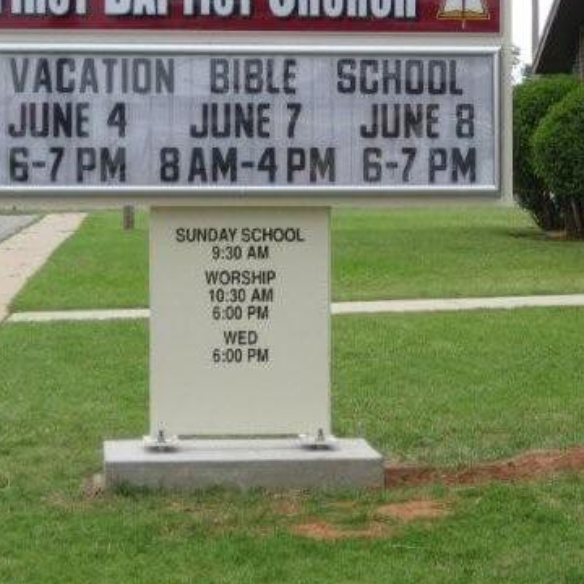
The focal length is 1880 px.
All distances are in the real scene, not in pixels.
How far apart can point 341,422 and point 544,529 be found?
3398mm

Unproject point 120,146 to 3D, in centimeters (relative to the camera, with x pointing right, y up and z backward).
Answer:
(-85, 72, -934)

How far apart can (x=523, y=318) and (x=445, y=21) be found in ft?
26.1

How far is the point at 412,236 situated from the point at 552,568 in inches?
1043

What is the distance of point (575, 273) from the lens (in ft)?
78.3

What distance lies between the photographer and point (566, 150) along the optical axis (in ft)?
98.8

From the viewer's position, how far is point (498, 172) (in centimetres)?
954

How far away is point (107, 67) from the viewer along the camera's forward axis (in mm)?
9310

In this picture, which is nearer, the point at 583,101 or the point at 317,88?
the point at 317,88

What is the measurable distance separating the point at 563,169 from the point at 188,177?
21.5m

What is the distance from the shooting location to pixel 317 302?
31.7 feet

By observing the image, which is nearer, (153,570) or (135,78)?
(153,570)

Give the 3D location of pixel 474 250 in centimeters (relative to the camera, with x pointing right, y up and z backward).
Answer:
(285, 65, -2942)

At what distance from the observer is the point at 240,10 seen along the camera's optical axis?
9.36 m

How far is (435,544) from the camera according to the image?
7.82m

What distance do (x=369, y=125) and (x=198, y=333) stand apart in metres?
1.36

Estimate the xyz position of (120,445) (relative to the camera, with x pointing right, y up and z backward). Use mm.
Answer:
(-872, -780, -9596)

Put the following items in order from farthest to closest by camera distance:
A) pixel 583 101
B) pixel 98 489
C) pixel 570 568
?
pixel 583 101 → pixel 98 489 → pixel 570 568

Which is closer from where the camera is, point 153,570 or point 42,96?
point 153,570

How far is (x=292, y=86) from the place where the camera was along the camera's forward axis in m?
9.37

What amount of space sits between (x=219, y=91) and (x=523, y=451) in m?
2.62

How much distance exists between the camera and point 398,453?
10.3 meters

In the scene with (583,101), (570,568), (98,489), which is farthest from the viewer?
(583,101)
